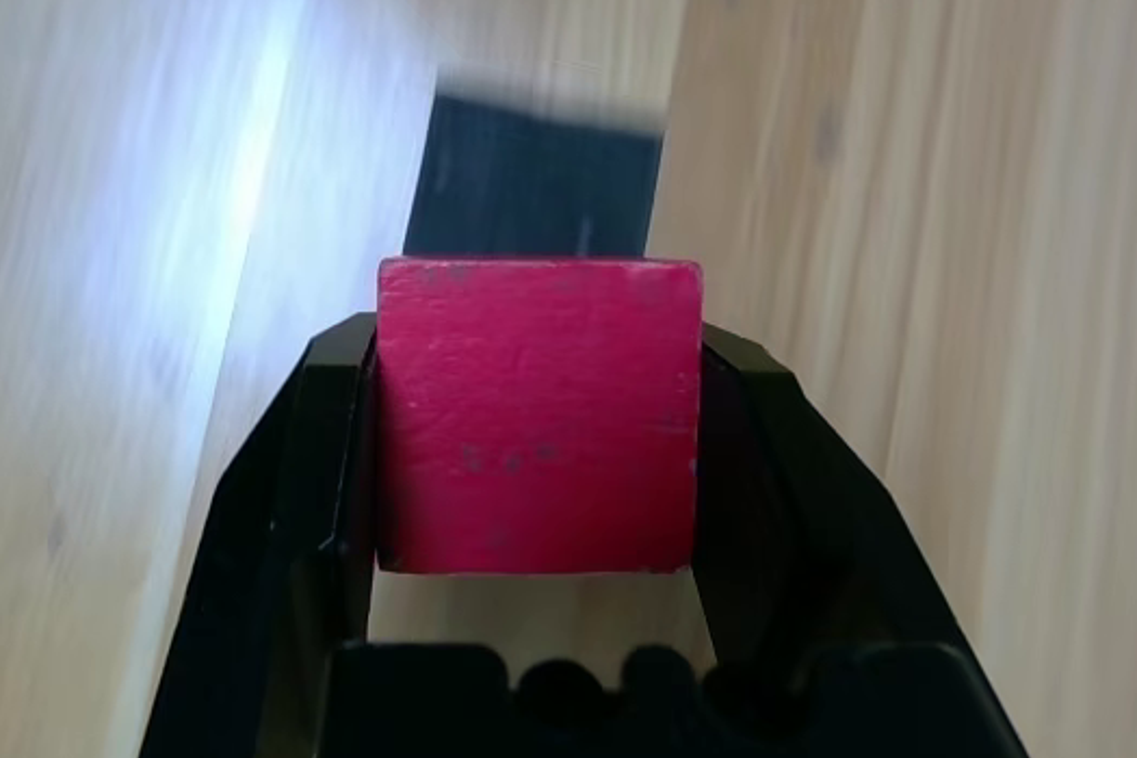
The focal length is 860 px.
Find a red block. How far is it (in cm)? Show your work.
Pixel: (540, 412)
Edges: (539, 260), (539, 572)
Size in the image = 572 - 260 = 312 px
Actual size ≈ 3.9 cm
Distance from the camera = focal length * actual size / size in the image = 860 * 3.9 / 312 = 10.8 cm
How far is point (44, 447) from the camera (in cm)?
16.8
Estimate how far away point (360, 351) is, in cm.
10.6
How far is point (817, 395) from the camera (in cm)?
16.9
